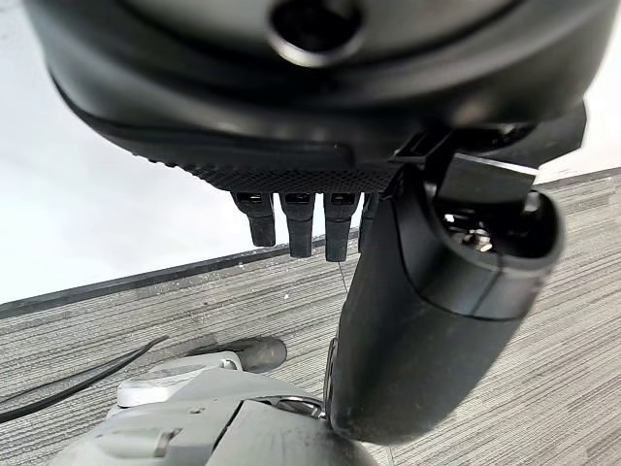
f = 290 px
### 55 centimetres — is pixel x=582, y=440 closer than that to the camera? Format: JSON
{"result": false}

### Work out whether pixel x=250, y=343 or pixel x=256, y=200 is the more distant one. Format: JSON
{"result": "pixel x=250, y=343"}

### When you look at this photo, can you tell me which of the two, pixel x=568, y=379 or pixel x=341, y=162, is positioned farther away from the camera that took it? Format: JSON
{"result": "pixel x=568, y=379"}

### depth of pixel x=267, y=404
Measure in centimetres. Format: JSON
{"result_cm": 14.1}

### What distance is pixel x=593, y=400 from the camera at in centimetres? Format: JSON
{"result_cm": 74.6}

